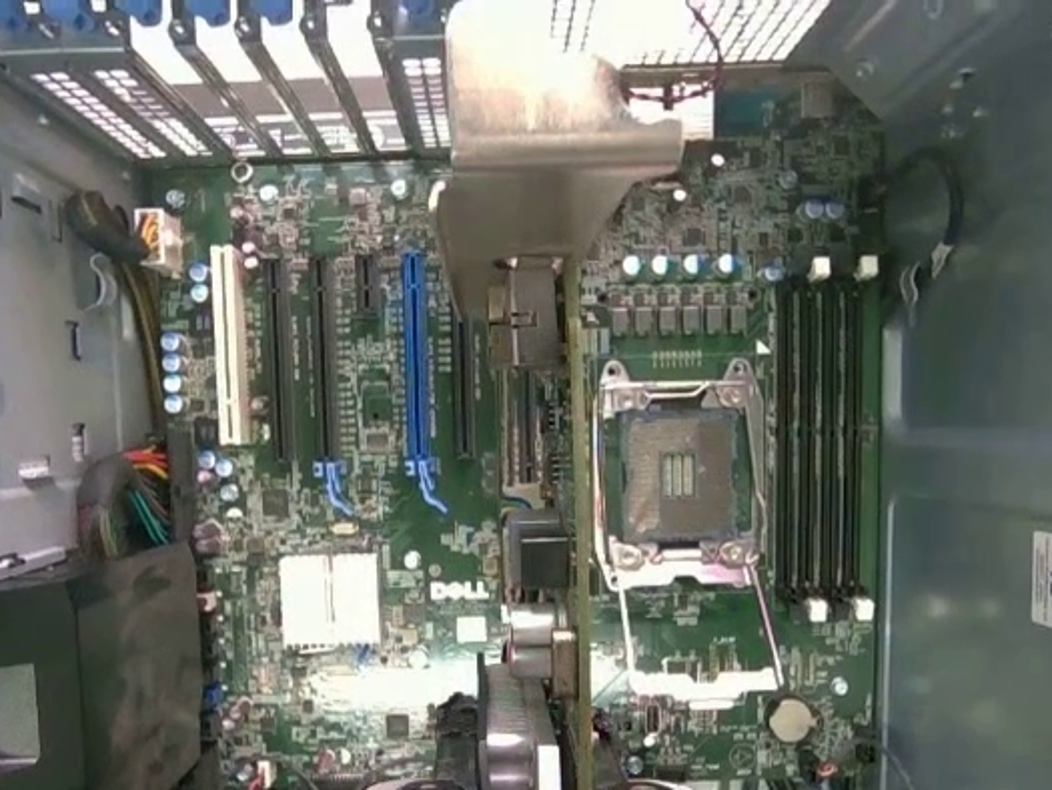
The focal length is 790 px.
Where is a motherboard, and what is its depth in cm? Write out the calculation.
Position in the image: (347, 604)
Opposite edges: (198, 462), (876, 430)
Span in the image = √((876 − 198)² + (462 − 430)²) = 679 px
True span ≈ 30.3 cm
Distance from the camera = focal length × true span ÷ span in the image = 790 × 30.3 ÷ 679 = 35.3 cm
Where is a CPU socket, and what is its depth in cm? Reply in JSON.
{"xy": [676, 472], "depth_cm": 35.3}
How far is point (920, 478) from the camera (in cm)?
32.3
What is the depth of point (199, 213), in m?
0.348
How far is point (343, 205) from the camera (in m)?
0.348
